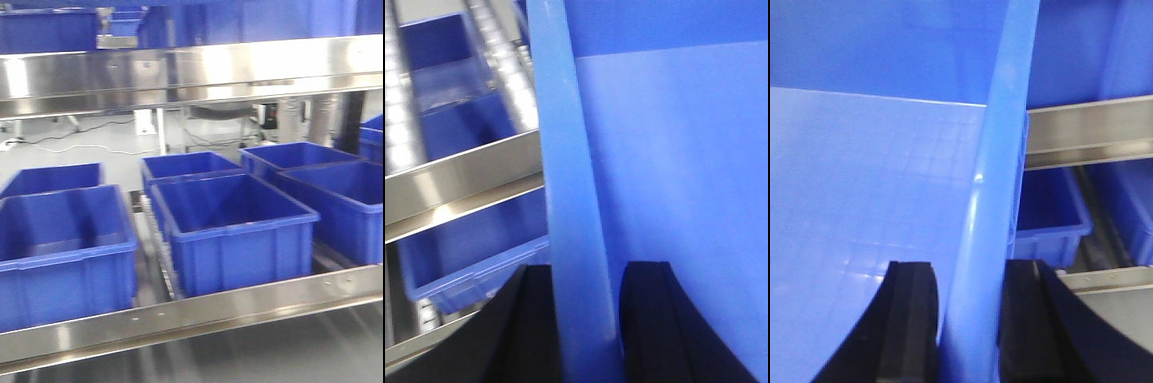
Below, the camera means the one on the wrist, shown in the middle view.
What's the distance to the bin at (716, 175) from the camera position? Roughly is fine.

Approximately 30 cm.

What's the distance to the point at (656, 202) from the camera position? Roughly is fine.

Approximately 29 cm.

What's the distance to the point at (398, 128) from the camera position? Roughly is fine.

Approximately 44 cm.

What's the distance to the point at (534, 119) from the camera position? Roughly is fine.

Approximately 43 cm.

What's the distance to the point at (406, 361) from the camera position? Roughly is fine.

Approximately 74 cm.

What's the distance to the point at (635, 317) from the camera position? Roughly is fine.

Approximately 9 cm.

